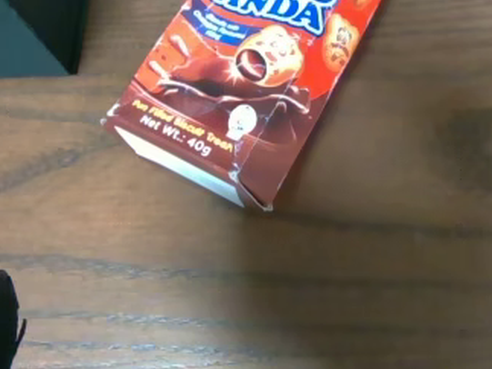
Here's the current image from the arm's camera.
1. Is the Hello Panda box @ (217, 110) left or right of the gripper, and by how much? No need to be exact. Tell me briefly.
My estimate is 1 cm to the left.
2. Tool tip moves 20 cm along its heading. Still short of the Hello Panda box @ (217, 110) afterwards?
nope
